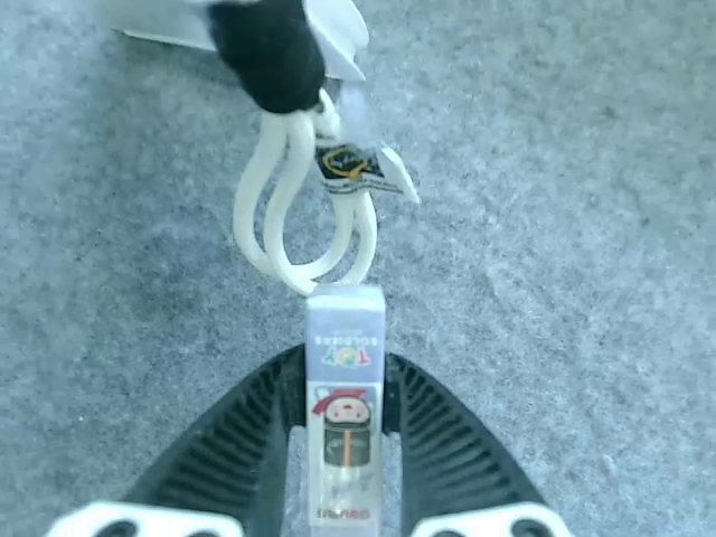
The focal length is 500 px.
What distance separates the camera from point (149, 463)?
20.6 cm

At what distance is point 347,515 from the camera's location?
0.398ft

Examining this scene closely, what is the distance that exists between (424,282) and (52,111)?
0.19m

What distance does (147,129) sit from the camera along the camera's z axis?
23.5 cm

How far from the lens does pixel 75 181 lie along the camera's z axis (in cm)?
23.1

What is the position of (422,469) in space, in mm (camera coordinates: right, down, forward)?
(9, 35, 89)

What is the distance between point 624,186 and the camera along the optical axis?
0.22 metres

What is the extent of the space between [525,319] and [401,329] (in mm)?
53

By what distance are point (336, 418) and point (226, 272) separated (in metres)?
0.12

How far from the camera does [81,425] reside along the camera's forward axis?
20.9 cm

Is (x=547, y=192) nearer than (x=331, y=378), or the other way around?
(x=331, y=378)

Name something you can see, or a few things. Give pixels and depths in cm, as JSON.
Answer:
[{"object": "eraser", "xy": [344, 414], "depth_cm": 11.4}]

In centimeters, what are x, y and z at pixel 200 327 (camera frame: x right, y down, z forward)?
(-7.3, 2.5, 21.6)

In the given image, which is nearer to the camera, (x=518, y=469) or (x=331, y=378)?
(x=518, y=469)

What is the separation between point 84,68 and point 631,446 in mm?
296

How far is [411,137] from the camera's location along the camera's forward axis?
0.757 feet

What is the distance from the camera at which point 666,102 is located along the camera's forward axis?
231 mm

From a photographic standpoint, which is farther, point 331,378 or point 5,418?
point 5,418
